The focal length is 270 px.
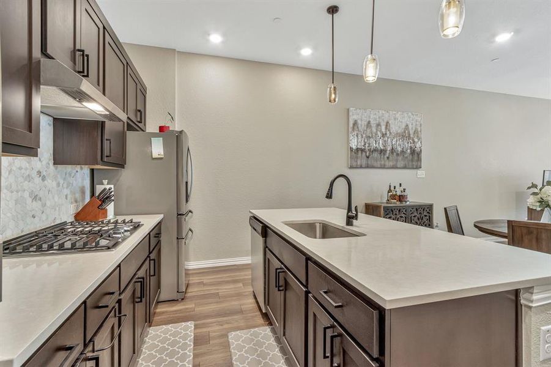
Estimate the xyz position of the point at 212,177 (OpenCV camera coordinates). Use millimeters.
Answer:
(-857, -79, 3738)

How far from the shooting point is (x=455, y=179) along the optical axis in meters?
4.96

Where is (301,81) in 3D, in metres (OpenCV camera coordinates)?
(0.38, -1.53, 4.11)

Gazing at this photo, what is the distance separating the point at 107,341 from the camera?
3.93 ft

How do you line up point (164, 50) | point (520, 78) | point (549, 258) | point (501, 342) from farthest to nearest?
point (520, 78) > point (164, 50) > point (549, 258) > point (501, 342)

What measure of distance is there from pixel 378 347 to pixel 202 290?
246 cm

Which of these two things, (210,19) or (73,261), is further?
(210,19)

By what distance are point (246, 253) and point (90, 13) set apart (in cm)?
307

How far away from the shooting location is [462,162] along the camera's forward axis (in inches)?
197

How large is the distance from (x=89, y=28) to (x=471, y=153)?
585cm

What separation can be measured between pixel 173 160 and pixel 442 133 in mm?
4557

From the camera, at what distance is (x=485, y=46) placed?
11.2ft

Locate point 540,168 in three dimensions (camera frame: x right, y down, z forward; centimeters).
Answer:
(537, -30, 556)

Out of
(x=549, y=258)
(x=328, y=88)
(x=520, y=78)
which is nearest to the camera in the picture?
(x=549, y=258)

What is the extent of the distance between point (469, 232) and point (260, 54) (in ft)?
15.6

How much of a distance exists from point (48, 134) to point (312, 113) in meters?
3.18

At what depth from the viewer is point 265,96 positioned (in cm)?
395

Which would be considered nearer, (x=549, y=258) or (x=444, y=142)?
(x=549, y=258)

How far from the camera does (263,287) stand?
91.5 inches

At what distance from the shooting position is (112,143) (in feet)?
7.64

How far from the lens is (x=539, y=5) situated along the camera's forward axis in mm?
2646

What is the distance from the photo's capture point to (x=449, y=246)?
4.53 ft
